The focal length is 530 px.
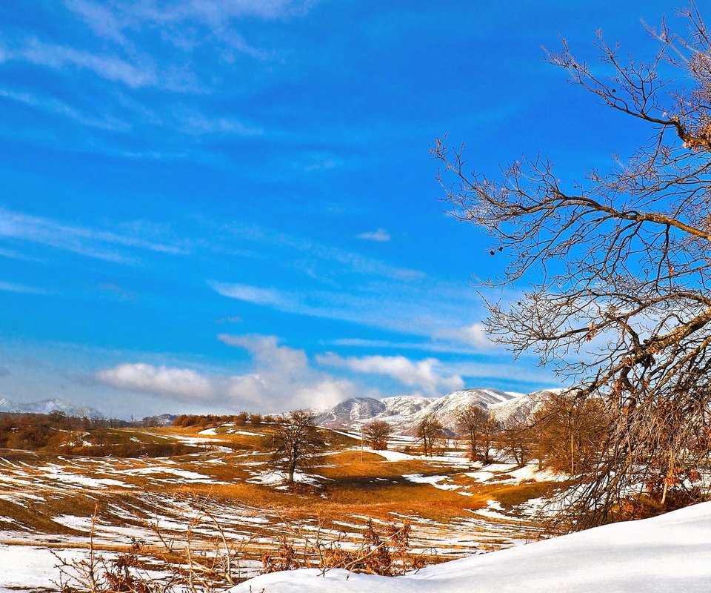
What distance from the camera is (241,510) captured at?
39.8 meters

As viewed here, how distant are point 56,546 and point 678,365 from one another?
18747mm

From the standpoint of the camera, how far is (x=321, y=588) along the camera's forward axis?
3521mm

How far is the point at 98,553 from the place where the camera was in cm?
1641

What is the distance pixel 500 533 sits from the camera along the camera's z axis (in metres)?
34.5

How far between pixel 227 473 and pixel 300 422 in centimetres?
1147

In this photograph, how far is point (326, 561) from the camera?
18.4ft

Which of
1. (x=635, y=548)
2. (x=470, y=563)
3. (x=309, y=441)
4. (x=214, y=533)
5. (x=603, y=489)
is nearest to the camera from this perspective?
(x=635, y=548)

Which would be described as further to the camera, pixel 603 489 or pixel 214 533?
pixel 214 533

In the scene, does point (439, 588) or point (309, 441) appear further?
point (309, 441)

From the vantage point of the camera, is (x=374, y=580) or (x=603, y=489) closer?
(x=374, y=580)

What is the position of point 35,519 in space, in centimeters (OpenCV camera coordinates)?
(-1544, 1076, 2570)

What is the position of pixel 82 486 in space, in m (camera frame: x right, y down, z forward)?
(-21.42, 14.91, 41.84)

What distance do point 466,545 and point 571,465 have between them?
19.0 m

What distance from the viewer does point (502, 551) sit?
16.8ft

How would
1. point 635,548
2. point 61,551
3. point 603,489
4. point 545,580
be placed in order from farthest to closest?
point 61,551 → point 603,489 → point 635,548 → point 545,580

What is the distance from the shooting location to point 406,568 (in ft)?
20.3

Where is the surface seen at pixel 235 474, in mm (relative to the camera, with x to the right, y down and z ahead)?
(-14132, 21045, 63000)

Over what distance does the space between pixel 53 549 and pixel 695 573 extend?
61.8 ft

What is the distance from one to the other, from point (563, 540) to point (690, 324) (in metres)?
4.08

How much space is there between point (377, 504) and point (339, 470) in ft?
84.0

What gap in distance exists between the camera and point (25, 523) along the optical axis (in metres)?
24.8

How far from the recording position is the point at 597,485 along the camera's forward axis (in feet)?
24.2
